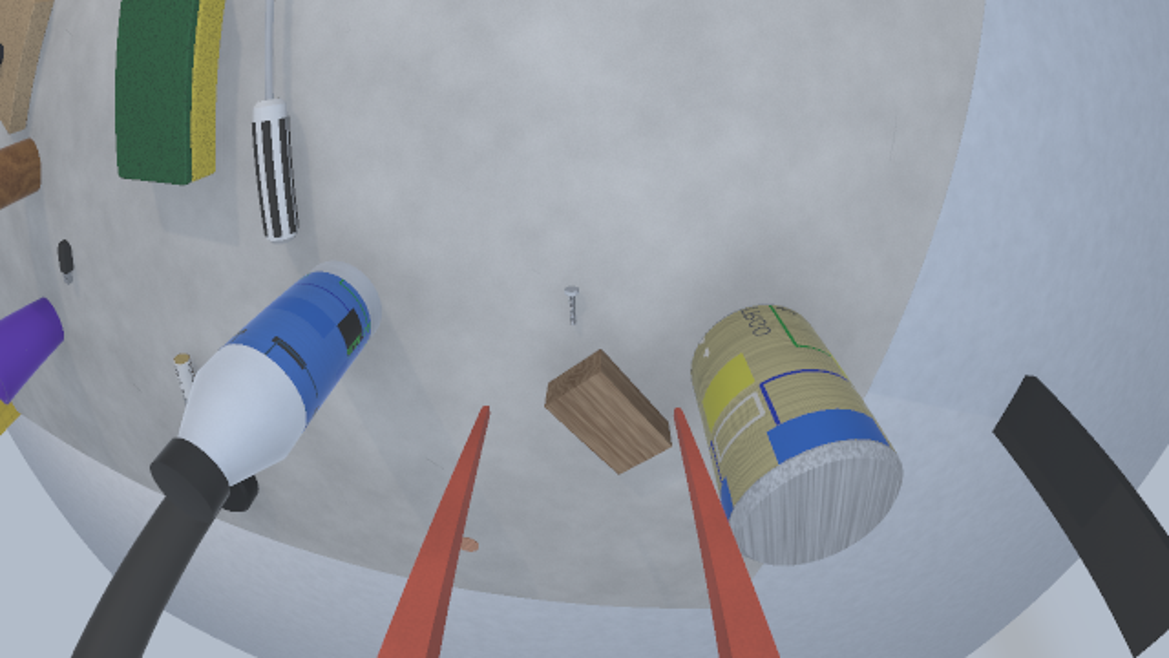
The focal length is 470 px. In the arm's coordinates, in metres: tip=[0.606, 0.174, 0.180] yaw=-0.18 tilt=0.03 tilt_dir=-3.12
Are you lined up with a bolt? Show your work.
Bolt: at (572, 302)
Going straight down, the gripper lands at: (587, 306)
Gap right in the image: about -0.007 m
Gap up in the image: about 0.005 m
Image right, in the arm's axes = (cos(yaw), sin(yaw)) = (cos(-0.18), sin(-0.18)) = (0.984, -0.179)
Image up, in the arm's axes = (-sin(yaw), cos(yaw)) = (0.179, 0.984)
Move = gap right * image right + gap up * image up = -0.007 * (0.984, -0.179) + 0.005 * (0.179, 0.984) = (-0.006, 0.006) m
Target = tip + move = (0.606, 0.174) + (-0.006, 0.006) = (0.600, 0.180) m
Distance to move = sqrt((-0.006)^2 + 0.006^2) = 0.008 m
Lined up (within 0.02 m)? 0.008 < 0.02, so yes
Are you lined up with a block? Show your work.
Block: at (609, 413)
Going straight down, the gripper lands at: (587, 306)
Gap right in the image: about 0.012 m
Gap up in the image: about -0.052 m
Image right, in the arm's axes = (cos(yaw), sin(yaw)) = (cos(-0.18), sin(-0.18)) = (0.984, -0.179)
Image up, in the arm's axes = (-sin(yaw), cos(yaw)) = (0.179, 0.984)
Move = gap right * image right + gap up * image up = 0.012 * (0.984, -0.179) + (-0.052) * (0.179, 0.984) = (0.003, -0.053) m
Target = tip + move = (0.606, 0.174) + (0.003, -0.053) = (0.609, 0.121) m
Distance to move = sqrt(0.003^2 + (-0.053)^2) = 0.053 m
Lined up (within 0.02 m)? 0.053 >= 0.02, so no
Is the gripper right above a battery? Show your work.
Battery: at (185, 373)
Going straight down, the gripper lands at: (587, 306)
Gap right in the image: about -0.296 m
Gap up in the image: about -0.052 m
Image right, in the arm's axes = (cos(yaw), sin(yaw)) = (cos(-0.18), sin(-0.18)) = (0.984, -0.179)
Image up, in the arm's axes = (-sin(yaw), cos(yaw)) = (0.179, 0.984)
Move = gap right * image right + gap up * image up = -0.296 * (0.984, -0.179) + (-0.052) * (0.179, 0.984) = (-0.301, 0.002) m
Target = tip + move = (0.606, 0.174) + (-0.301, 0.002) = (0.305, 0.176) m
Distance to move = sqrt((-0.301)^2 + 0.002^2) = 0.301 m
Lined up (within 0.02 m)? 0.301 >= 0.02, so no
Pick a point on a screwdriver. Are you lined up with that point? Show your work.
Screwdriver: at (274, 152)
Going straight down, the gripper lands at: (587, 306)
Gap right in the image: about -0.150 m
Gap up in the image: about 0.090 m
Image right, in the arm's axes = (cos(yaw), sin(yaw)) = (cos(-0.18), sin(-0.18)) = (0.984, -0.179)
Image up, in the arm's axes = (-sin(yaw), cos(yaw)) = (0.179, 0.984)
Move = gap right * image right + gap up * image up = -0.150 * (0.984, -0.179) + 0.090 * (0.179, 0.984) = (-0.131, 0.115) m
Target = tip + move = (0.606, 0.174) + (-0.131, 0.115) = (0.475, 0.289) m
Distance to move = sqrt((-0.131)^2 + 0.115^2) = 0.174 m
Lined up (within 0.02 m)? 0.174 >= 0.02, so no
